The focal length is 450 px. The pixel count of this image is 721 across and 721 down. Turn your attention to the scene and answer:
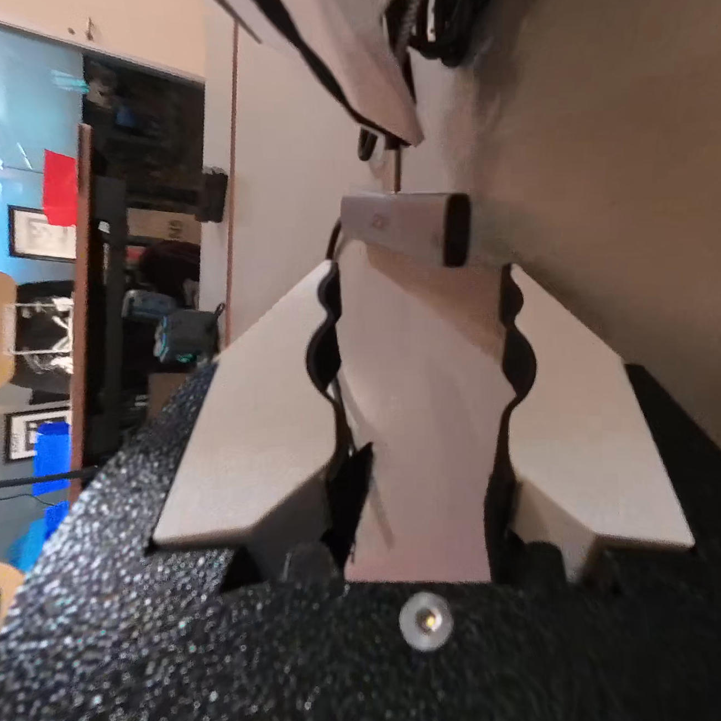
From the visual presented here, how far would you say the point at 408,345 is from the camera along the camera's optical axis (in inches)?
8.04

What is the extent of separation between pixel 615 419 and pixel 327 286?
76 mm

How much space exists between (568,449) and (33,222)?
9.163ft

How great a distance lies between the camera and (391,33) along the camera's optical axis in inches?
6.39

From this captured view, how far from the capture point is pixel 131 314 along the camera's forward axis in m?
0.546

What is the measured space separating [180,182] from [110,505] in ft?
13.640

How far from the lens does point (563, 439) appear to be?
7.4cm

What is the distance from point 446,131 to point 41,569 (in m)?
0.180

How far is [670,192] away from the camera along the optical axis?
9.8cm

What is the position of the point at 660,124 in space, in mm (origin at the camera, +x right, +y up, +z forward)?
(78, 61, 99)

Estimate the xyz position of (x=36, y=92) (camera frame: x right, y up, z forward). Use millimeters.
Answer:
(-2187, 1885, 3242)

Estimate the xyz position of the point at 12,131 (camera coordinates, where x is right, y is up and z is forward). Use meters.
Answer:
(-2.293, 1.577, 3.217)

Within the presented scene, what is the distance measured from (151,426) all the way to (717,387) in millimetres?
118

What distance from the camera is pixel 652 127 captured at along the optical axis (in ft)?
0.330

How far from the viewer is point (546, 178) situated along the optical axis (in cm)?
13.1

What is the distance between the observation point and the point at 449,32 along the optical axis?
6.16 inches

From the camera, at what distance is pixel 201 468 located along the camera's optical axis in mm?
77
